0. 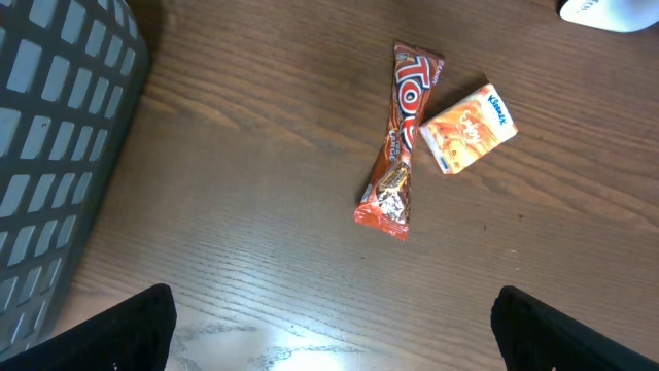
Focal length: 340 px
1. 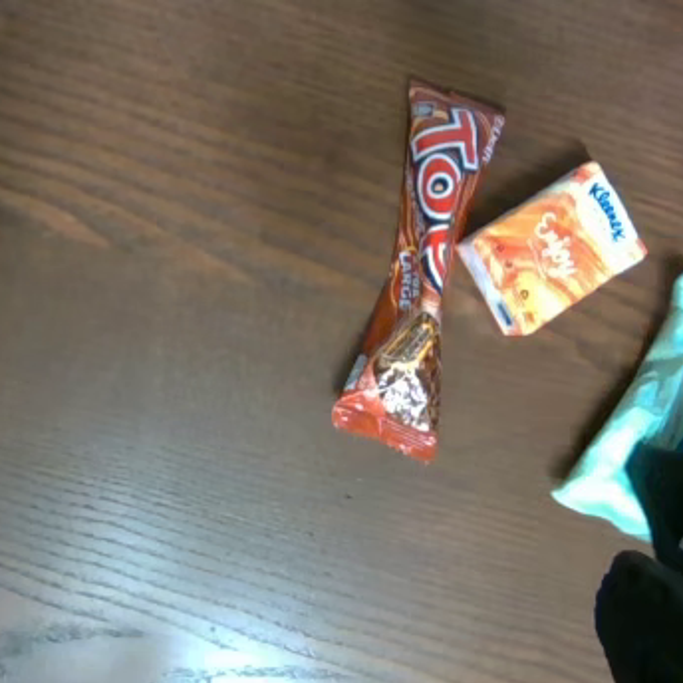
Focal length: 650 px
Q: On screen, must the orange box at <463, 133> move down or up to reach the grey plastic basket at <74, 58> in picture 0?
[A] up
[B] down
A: A
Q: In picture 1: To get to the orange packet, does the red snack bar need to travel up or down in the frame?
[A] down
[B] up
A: B
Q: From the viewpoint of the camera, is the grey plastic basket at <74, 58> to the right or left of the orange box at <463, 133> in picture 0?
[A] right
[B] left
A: B
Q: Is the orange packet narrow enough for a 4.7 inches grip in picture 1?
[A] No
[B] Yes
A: B
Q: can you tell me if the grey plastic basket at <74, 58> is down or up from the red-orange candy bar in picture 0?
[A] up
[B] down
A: A
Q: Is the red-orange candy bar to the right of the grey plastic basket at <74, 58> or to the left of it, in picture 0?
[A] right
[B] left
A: A
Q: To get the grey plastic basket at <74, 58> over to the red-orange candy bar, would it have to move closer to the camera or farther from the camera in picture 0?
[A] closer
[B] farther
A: B
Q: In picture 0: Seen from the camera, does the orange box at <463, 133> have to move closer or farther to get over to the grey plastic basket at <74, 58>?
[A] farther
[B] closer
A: B
